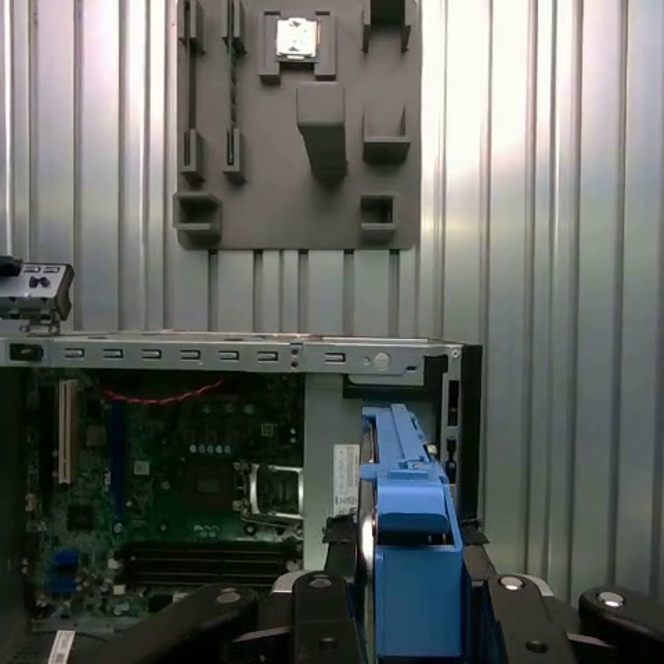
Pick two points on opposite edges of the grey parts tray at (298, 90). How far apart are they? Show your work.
Actual span ~ 20.4 cm
Edges: (179, 124), (418, 124)
Span in pixels = 418 - 179 = 239 px
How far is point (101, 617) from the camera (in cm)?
46.7
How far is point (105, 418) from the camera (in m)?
0.462
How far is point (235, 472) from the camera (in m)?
0.463
